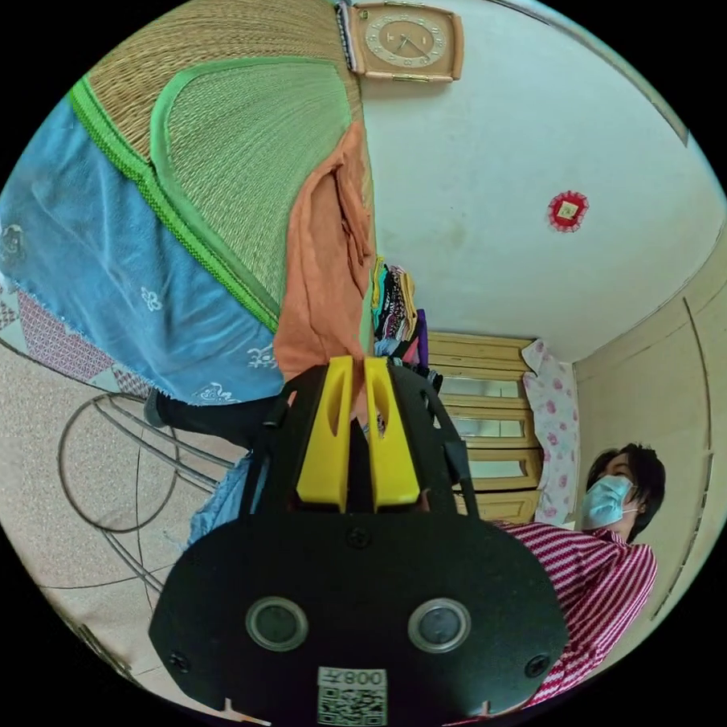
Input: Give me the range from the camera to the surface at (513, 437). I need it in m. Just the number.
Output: 1.580
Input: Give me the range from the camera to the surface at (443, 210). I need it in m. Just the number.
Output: 0.828
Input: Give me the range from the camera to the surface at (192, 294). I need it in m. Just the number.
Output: 0.148
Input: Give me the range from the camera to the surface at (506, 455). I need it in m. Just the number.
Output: 1.526
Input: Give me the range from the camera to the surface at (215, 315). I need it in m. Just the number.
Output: 0.180
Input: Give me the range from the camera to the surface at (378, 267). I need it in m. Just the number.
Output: 1.107
